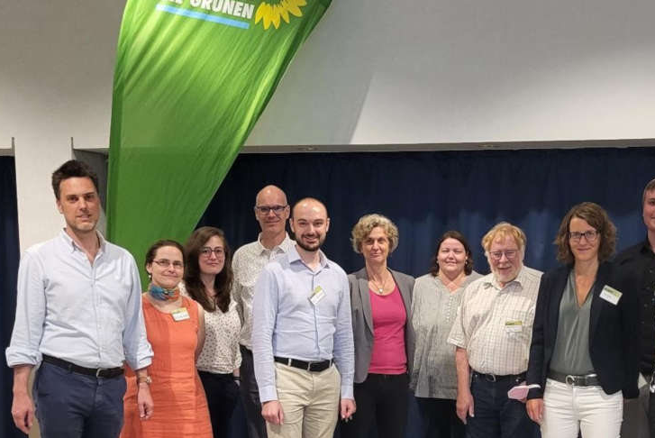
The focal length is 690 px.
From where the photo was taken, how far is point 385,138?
142 inches

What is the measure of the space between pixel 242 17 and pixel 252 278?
4.30ft

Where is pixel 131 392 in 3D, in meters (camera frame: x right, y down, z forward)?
(-0.84, 0.75, 3.03)

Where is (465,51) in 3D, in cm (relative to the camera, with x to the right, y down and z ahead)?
(70, -85, 347)

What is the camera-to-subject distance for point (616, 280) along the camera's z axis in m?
2.60

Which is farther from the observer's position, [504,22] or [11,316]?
[11,316]

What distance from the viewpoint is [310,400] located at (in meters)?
2.90

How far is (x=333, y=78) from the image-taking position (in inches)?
144

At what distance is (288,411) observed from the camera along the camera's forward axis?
2859 millimetres

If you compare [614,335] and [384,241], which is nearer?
[614,335]

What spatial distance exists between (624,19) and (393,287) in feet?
5.59

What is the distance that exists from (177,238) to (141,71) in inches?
31.8

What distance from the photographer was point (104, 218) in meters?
4.24

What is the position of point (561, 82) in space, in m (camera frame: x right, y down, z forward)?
(1.16, -0.67, 3.34)

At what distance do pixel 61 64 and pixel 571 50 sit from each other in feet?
9.29

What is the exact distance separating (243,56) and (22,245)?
181cm

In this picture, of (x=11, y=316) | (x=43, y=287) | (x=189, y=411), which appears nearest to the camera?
(x=43, y=287)

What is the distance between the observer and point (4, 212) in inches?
182

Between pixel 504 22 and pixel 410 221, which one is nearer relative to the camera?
pixel 504 22

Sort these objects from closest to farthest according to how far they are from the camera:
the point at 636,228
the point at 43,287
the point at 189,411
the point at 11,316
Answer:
the point at 43,287, the point at 189,411, the point at 636,228, the point at 11,316

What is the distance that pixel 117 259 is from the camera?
2.65 m

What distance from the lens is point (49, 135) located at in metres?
4.09

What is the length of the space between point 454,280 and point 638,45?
4.72 ft
